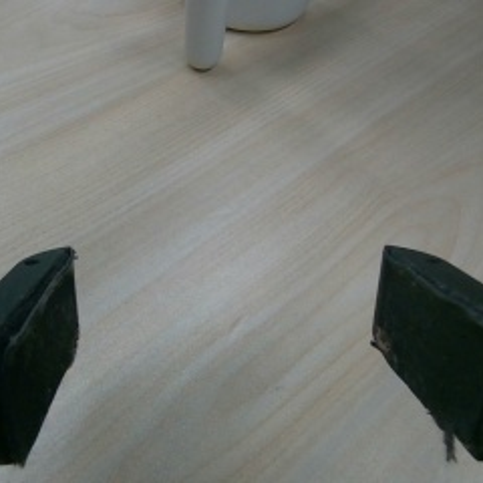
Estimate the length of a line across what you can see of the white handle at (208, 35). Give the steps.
Actual span ≈ 1.7 cm
Endpoints: (186, 35), (224, 35)
Apparent span = 224 − 186 = 38 px
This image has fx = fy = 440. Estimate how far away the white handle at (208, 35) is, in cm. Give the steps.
Distance = focal length × actual span / apparent span = 440 × 1.7 / 38 = 19.7 cm
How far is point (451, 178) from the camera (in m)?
0.180
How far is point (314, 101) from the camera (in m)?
0.201
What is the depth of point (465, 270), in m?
0.156
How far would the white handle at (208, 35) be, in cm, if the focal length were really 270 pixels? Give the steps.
Distance = focal length × actual span / apparent span = 270 × 1.7 / 38 = 12.1 cm
